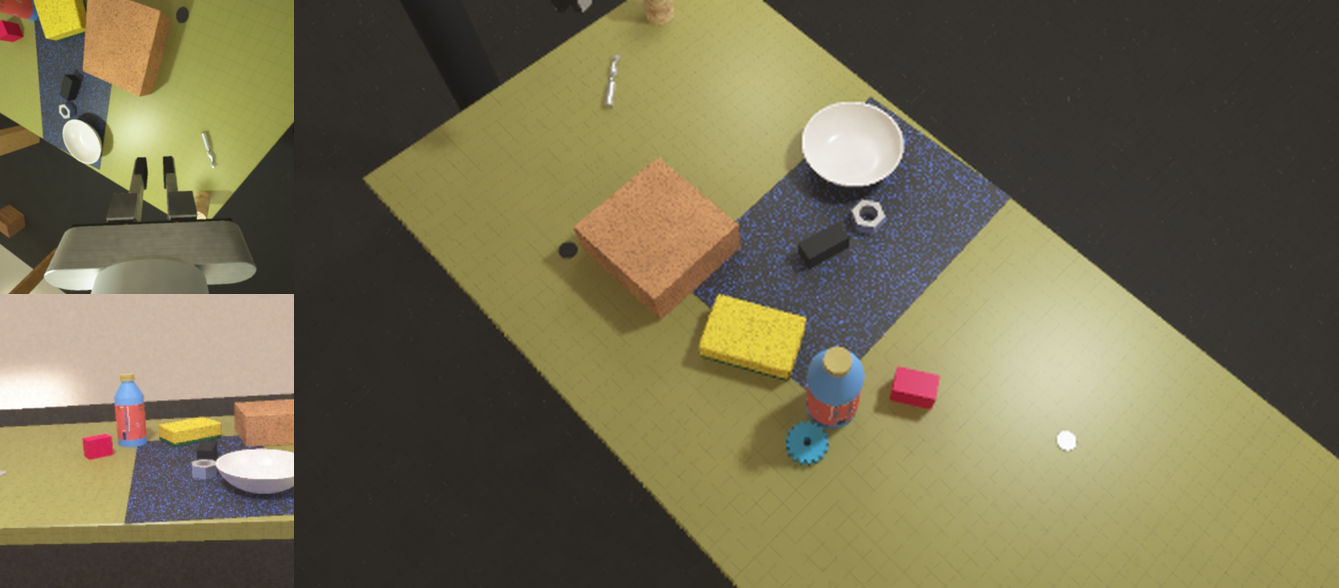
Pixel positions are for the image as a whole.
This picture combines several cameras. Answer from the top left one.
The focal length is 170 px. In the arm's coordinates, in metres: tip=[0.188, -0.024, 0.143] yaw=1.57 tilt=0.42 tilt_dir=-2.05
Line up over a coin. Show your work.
Coin: pixel (182, 14)
Spot straight below the gripper: (195, 118)
Gap right in the image ≈ -0.034 m
Gap up in the image ≈ 0.194 m
Image right, in the arm's axes = (cos(yaw), sin(yaw)) = (cos(1.57), sin(1.57)) = (0.001, 1.000)
Image up, in the arm's axes = (-sin(yaw), cos(yaw)) = (-1.000, 0.001)
Move = gap right × image right + gap up × image up = -0.034 × (0.001, 1.000) + 0.194 × (-1.000, 0.001) = (-0.194, -0.034) m
New position = tip + move = (0.188, -0.024) + (-0.194, -0.034) = (-0.006, -0.058) m
Length of the move = √((-0.194)² + (-0.034)²) = 0.197 m
Lined up already (within 0.02 m)? 0.197 ≥ 0.02, so no
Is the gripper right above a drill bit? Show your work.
Drill bit: pixel (208, 148)
Spot straight below the gripper: (195, 118)
Gap right in the image ≈ 0.034 m
Gap up in the image ≈ -0.064 m
Image right, in the arm's axes = (cos(yaw), sin(yaw)) = (cos(1.57), sin(1.57)) = (0.001, 1.000)
Image up, in the arm's axes = (-sin(yaw), cos(yaw)) = (-1.000, 0.001)
Move = gap right × image right + gap up × image up = 0.034 × (0.001, 1.000) + (-0.064) × (-1.000, 0.001) = (0.064, 0.034) m
New position = tip + move = (0.188, -0.024) + (0.064, 0.034) = (0.252, 0.010) m
Length of the move = √(0.064² + 0.034²) = 0.072 m
Lined up (within 0.02 m)? 0.072 ≥ 0.02, so no
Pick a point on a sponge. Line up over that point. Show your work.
Sponge: pixel (62, 12)
Spot straight below the gripper: (195, 118)
Gap right in the image ≈ -0.290 m
Gap up in the image ≈ 0.223 m
Image right, in the arm's axes = (cos(yaw), sin(yaw)) = (cos(1.57), sin(1.57)) = (0.001, 1.000)
Image up, in the arm's axes = (-sin(yaw), cos(yaw)) = (-1.000, 0.001)
Move = gap right × image right + gap up × image up = -0.290 × (0.001, 1.000) + 0.223 × (-1.000, 0.001) = (-0.223, -0.290) m
New position = tip + move = (0.188, -0.024) + (-0.223, -0.290) = (-0.035, -0.314) m
Length of the move = √((-0.223)² + (-0.290)²) = 0.366 m
Lined up already (within 0.02 m)? 0.366 ≥ 0.02, so no
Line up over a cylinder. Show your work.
Cylinder: pixel (202, 204)
Spot straight below the gripper: (195, 118)
Gap right in the image ≈ 0.035 m
Gap up in the image ≈ -0.196 m
Image right, in the arm's axes = (cos(yaw), sin(yaw)) = (cos(1.57), sin(1.57)) = (0.001, 1.000)
Image up, in the arm's axes = (-sin(yaw), cos(yaw)) = (-1.000, 0.001)
Move = gap right × image right + gap up × image up = 0.035 × (0.001, 1.000) + (-0.196) × (-1.000, 0.001) = (0.196, 0.035) m
New position = tip + move = (0.188, -0.024) + (0.196, 0.035) = (0.384, 0.011) m
Length of the move = √(0.196² + 0.035²) = 0.199 m
Lined up already (within 0.02 m)? 0.199 ≥ 0.02, so no
